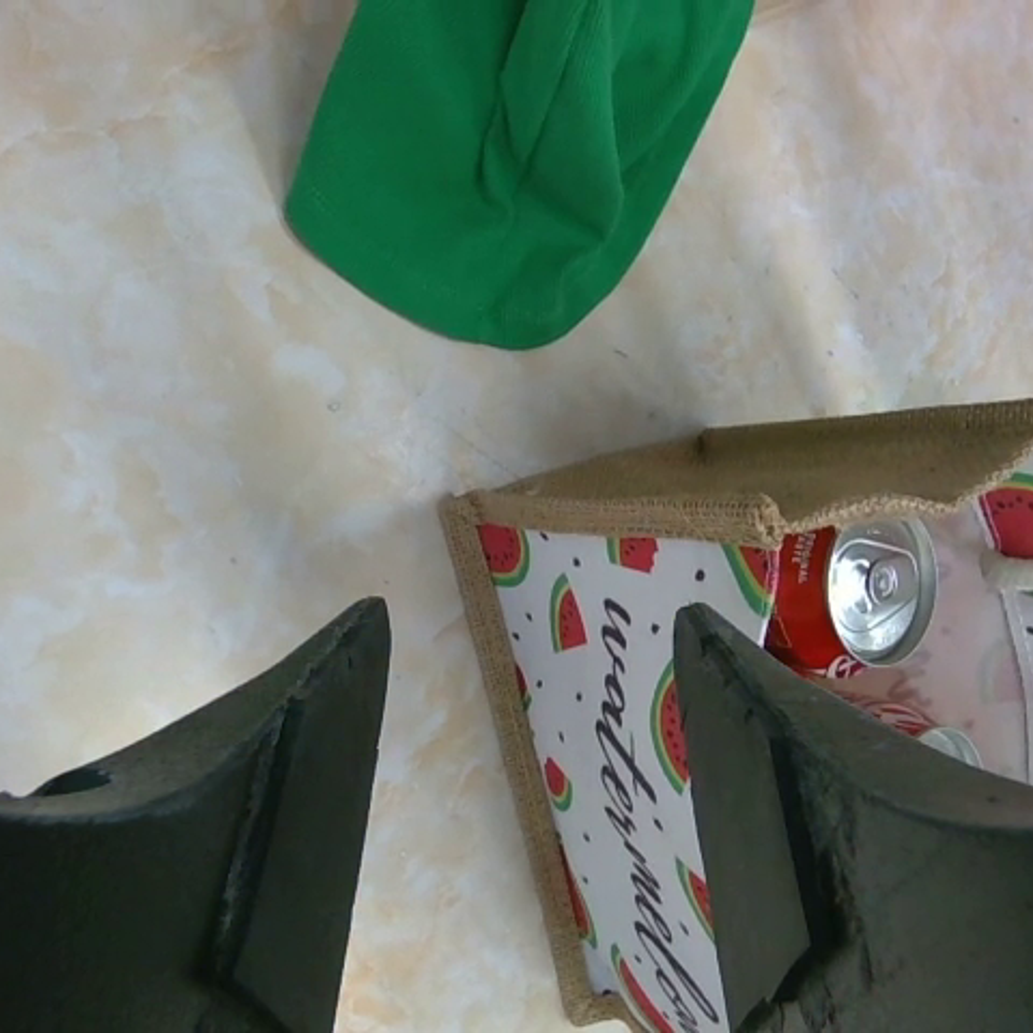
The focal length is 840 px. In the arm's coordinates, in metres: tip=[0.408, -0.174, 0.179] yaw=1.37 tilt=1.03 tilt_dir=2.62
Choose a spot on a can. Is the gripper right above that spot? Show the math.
Can: pixel (879, 586)
Going straight down, the gripper lands at: (324, 607)
Gap right in the image ≈ 0.150 m
Gap up in the image ≈ 0.006 m
Image right, in the arm's axes = (cos(yaw), sin(yaw)) = (cos(1.37), sin(1.37)) = (0.199, 0.980)
Image up, in the arm's axes = (-sin(yaw), cos(yaw)) = (-0.980, 0.199)
Move = gap right × image right + gap up × image up = 0.150 × (0.199, 0.980) + 0.006 × (-0.980, 0.199) = (0.024, 0.148) m
Goal = tip + move = (0.408, -0.174) + (0.024, 0.148) = (0.432, -0.026) m
Length of the move = √(0.024² + 0.148²) = 0.150 m
Lined up (within 0.02 m)? 0.150 ≥ 0.02, so no
